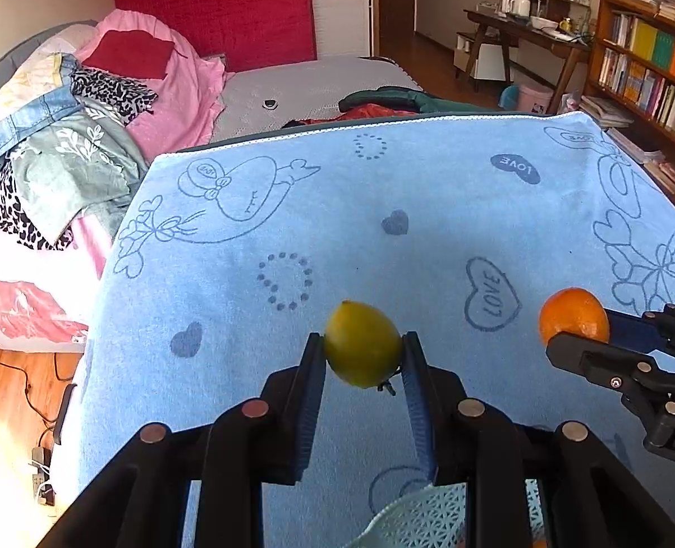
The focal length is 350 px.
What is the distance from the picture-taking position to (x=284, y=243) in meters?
0.345

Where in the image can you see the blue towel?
(423, 233)

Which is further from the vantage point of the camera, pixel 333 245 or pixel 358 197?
pixel 358 197

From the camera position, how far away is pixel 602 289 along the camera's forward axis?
28.4 cm

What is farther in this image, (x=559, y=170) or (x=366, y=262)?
(x=559, y=170)

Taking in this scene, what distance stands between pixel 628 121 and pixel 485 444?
81.31 inches

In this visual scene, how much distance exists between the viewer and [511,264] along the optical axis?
1.041 ft

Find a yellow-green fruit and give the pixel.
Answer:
[362, 351]

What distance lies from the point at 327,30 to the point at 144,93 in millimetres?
2326

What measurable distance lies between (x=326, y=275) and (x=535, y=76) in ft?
8.758

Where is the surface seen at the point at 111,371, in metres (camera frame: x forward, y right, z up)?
(0.256, -0.205, -0.090)

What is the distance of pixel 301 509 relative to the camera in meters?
0.193

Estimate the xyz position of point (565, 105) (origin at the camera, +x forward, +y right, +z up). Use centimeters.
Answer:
(151.6, 131.9, 97.8)

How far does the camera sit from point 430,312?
290mm

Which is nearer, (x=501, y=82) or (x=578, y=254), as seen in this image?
(x=578, y=254)

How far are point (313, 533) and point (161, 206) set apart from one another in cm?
39.2

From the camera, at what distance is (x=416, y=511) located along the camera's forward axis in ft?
0.522

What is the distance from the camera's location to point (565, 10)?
1.388 m

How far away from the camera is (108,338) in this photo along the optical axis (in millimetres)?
277
